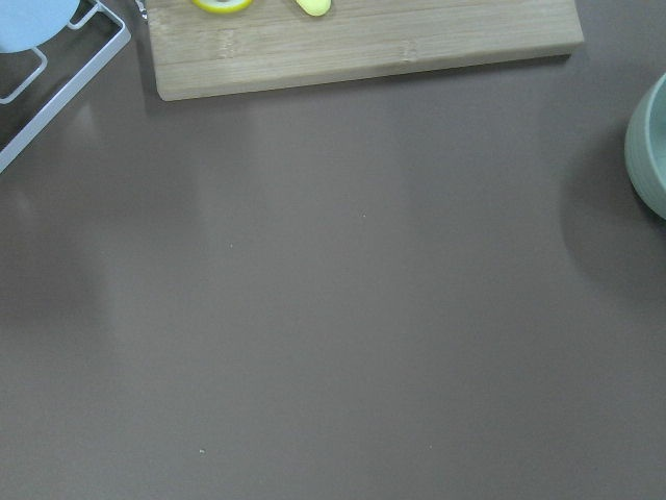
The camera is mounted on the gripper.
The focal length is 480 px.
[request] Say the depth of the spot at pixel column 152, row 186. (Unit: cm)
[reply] Looks like 33.2 centimetres.
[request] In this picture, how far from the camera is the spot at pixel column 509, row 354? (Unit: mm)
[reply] I'd estimate 342 millimetres.
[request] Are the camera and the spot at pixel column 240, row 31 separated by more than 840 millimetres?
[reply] no
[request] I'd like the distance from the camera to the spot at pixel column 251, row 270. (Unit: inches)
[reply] Estimated at 13.1 inches.
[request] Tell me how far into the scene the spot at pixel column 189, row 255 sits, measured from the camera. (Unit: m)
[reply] Maybe 0.329 metres.
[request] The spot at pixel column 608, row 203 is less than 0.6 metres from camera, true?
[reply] yes
